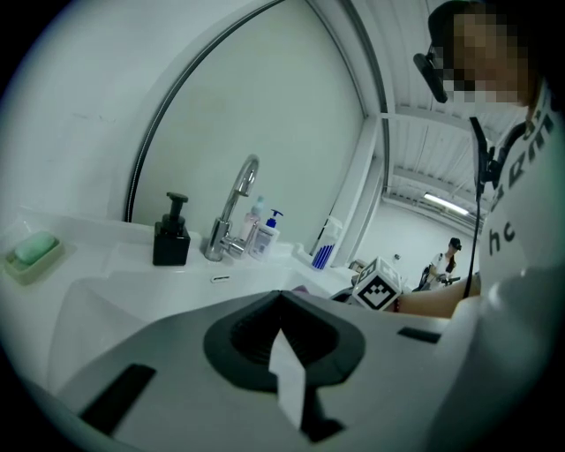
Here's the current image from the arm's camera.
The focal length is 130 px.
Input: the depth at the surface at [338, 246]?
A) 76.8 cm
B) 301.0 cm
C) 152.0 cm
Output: C)
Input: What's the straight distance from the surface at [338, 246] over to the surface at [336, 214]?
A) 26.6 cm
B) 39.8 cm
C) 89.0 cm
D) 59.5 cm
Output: B)
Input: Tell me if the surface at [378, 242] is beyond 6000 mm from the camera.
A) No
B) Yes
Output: A)
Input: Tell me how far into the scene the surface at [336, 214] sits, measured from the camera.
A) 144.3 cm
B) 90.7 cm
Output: A)
